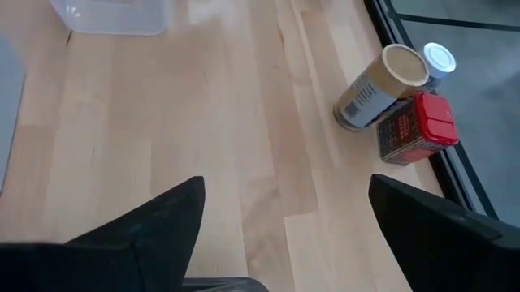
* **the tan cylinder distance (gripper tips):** 235 mm
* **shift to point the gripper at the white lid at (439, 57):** 207 mm right, 44 mm up
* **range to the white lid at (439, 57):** 318 mm
